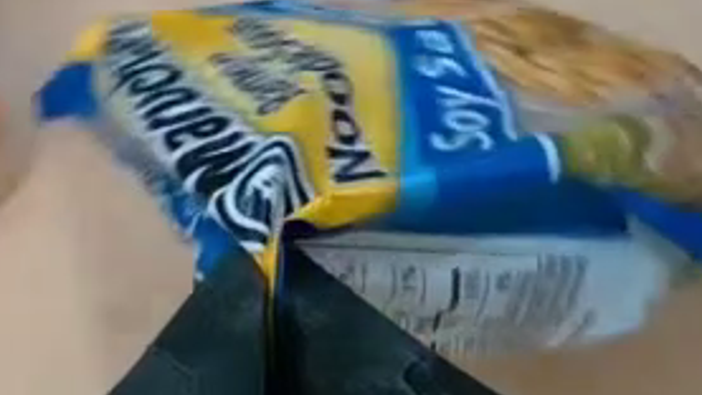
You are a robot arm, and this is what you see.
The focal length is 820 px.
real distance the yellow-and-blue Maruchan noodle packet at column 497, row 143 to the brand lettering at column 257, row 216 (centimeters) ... 3.4
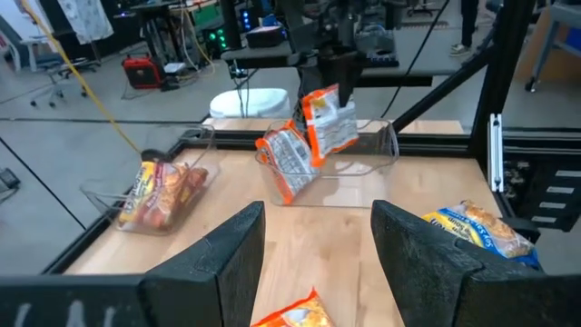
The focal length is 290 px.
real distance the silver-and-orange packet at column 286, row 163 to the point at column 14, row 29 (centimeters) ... 515.6
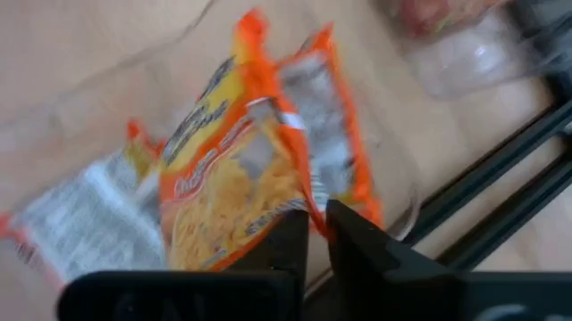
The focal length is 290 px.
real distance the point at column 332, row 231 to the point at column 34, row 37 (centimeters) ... 27.1
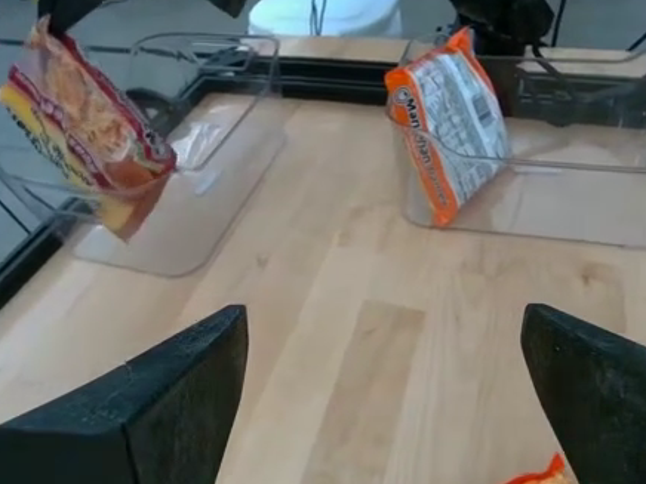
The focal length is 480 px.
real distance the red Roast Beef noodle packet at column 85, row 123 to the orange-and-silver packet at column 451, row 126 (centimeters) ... 27.6
